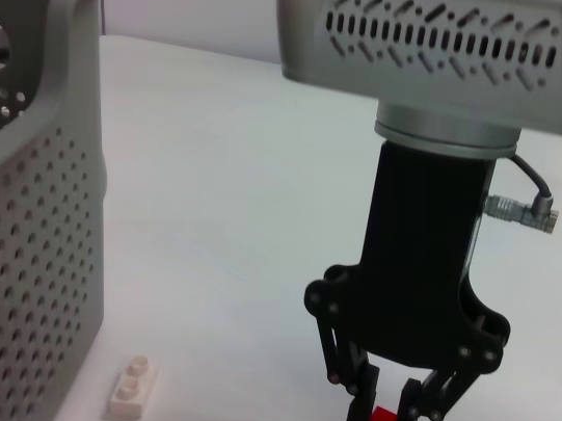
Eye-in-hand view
Edge to edge, how wide is the white block?

1.6 cm

What is the maximum extent of the white block?
[A] 6.6 cm
[B] 0.7 cm
[C] 1.5 cm
[D] 3.2 cm

[D] 3.2 cm

Depth reading at the grey basket?
[A] 14.1 cm
[B] 39.2 cm
[C] 23.5 cm
[D] 65.2 cm

[C] 23.5 cm

Compute the depth of the white block in camera coordinates.
[A] 19.1 cm
[B] 49.4 cm
[C] 79.4 cm
[D] 30.7 cm

[D] 30.7 cm

